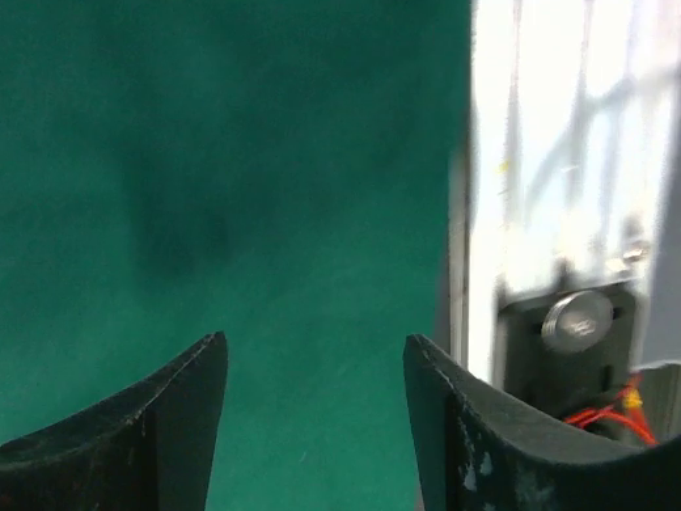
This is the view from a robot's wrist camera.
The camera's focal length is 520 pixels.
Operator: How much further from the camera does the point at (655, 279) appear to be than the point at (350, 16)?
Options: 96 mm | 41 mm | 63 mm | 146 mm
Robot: 63 mm
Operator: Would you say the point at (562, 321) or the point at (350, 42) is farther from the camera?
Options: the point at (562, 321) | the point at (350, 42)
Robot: the point at (562, 321)
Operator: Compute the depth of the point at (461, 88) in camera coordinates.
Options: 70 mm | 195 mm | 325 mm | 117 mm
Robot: 195 mm
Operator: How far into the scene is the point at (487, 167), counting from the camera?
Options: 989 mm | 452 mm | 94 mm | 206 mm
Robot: 206 mm
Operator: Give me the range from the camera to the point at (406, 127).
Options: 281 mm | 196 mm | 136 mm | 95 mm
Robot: 196 mm
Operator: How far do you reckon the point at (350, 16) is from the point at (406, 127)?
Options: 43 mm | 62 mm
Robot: 43 mm
